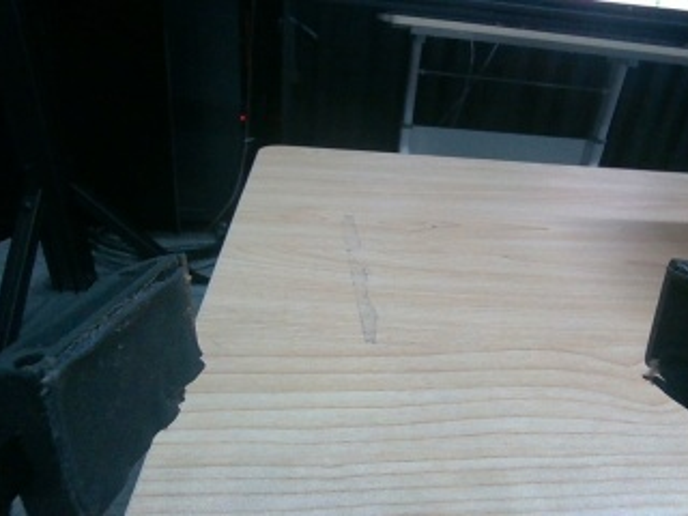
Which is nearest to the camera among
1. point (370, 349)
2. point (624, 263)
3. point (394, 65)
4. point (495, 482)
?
point (495, 482)

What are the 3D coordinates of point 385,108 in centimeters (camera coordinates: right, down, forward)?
(12.1, -42.5, 131.7)

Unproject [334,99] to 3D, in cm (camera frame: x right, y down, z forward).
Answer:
(-2.5, -44.4, 131.1)

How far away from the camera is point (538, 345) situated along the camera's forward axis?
0.24 metres

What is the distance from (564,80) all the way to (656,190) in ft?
3.37

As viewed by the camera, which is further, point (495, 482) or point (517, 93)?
point (517, 93)

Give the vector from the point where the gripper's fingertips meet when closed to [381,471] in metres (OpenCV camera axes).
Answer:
(-0.005, 0.071, 0.055)

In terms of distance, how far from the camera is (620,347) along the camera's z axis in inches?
9.30

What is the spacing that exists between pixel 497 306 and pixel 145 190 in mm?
1238

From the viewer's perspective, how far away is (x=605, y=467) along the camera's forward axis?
0.17 m

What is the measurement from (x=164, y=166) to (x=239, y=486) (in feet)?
4.11

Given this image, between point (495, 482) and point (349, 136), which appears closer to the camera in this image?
point (495, 482)

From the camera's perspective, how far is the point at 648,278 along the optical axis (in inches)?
11.92

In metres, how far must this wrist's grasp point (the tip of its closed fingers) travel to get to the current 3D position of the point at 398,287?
0.17

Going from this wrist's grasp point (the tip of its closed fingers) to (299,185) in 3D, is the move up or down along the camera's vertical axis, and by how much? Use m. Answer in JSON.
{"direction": "up", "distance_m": 0.069}

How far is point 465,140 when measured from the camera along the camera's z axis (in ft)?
4.38

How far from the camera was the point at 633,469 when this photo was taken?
0.562ft

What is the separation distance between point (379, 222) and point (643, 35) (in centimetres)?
111.4

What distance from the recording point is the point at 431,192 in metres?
0.42

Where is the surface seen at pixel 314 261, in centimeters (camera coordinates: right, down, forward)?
(-1.8, 0.2, 29.8)

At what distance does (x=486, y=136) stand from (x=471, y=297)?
3.929 feet

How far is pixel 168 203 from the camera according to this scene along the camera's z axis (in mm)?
1334

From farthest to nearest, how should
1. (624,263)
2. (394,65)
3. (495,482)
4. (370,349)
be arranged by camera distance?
1. (394,65)
2. (624,263)
3. (370,349)
4. (495,482)

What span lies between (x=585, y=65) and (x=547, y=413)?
1.42 metres

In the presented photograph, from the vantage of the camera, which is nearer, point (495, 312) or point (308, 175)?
point (495, 312)

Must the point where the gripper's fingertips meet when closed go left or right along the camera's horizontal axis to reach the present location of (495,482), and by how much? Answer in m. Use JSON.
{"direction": "right", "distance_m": 0.036}

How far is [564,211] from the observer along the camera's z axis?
0.40 metres
